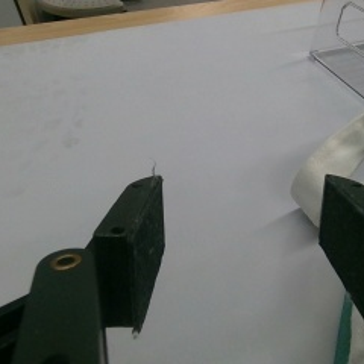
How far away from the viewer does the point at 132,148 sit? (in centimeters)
25.6 centimeters
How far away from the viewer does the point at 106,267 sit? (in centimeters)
7.4 centimeters
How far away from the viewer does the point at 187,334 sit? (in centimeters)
16.4 centimeters
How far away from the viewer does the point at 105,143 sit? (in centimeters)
26.0 centimeters
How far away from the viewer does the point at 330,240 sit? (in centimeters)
9.4 centimeters
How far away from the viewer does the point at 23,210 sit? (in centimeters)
22.0 centimeters
